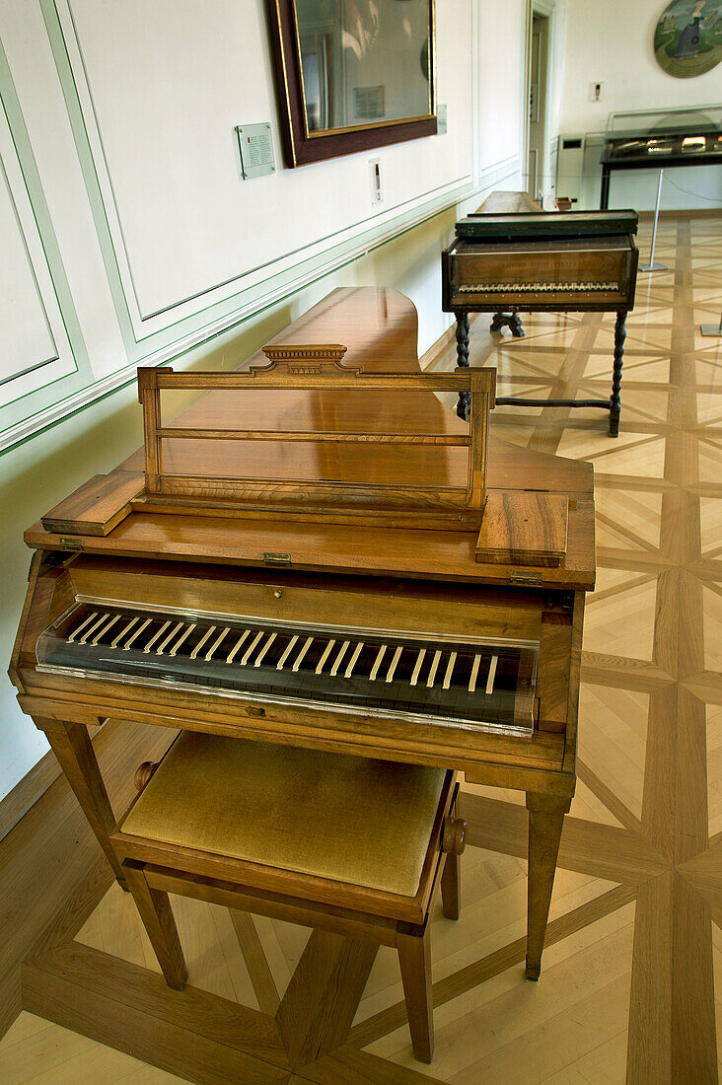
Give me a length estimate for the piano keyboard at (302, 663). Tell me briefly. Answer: Approximately 0.81 m.
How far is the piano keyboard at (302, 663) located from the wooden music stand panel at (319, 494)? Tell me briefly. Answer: Looks like 0.31 m.
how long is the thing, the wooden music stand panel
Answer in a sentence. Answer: I'd say 0.60 m.
